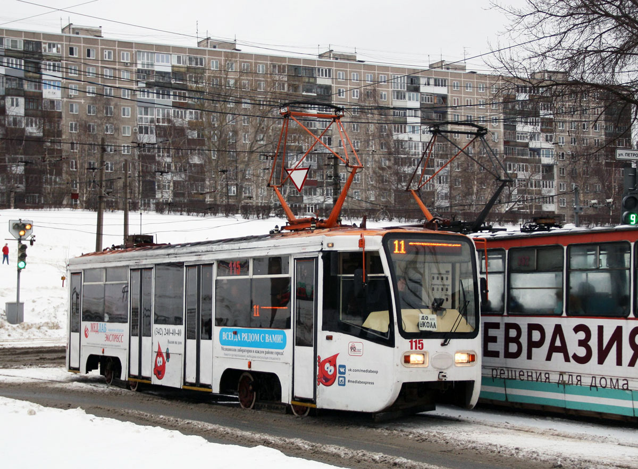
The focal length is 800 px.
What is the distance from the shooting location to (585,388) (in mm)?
11266

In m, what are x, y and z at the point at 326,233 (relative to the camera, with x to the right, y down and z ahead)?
(0.11, -0.01, 11.15)

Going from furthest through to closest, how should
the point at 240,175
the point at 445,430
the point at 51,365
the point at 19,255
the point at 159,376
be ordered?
the point at 240,175
the point at 19,255
the point at 51,365
the point at 159,376
the point at 445,430

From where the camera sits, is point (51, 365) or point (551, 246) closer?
point (551, 246)

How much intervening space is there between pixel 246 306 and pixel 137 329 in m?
3.82

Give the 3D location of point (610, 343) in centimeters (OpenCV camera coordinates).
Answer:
(398, 148, 1098)

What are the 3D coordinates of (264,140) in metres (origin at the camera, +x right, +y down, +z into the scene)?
(-4.86, -8.34, 71.69)

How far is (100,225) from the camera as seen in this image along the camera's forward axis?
3350 cm

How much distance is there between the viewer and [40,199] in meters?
76.6

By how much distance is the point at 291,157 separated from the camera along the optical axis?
239 ft

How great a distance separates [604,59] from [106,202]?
189 ft

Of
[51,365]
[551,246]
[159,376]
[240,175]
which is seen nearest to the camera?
[551,246]

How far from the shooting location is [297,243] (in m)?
11.5

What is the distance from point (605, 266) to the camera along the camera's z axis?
37.1 ft

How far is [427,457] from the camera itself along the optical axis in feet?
27.8

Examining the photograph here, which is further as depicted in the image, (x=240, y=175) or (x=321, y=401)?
(x=240, y=175)

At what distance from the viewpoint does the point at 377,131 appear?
7400cm

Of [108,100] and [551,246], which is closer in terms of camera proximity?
[551,246]

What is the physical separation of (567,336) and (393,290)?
2.97 m

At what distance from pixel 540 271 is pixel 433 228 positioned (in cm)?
189

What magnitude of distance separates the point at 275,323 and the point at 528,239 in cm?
416

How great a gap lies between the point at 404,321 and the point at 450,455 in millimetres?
2249

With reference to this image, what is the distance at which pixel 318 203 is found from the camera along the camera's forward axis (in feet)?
252
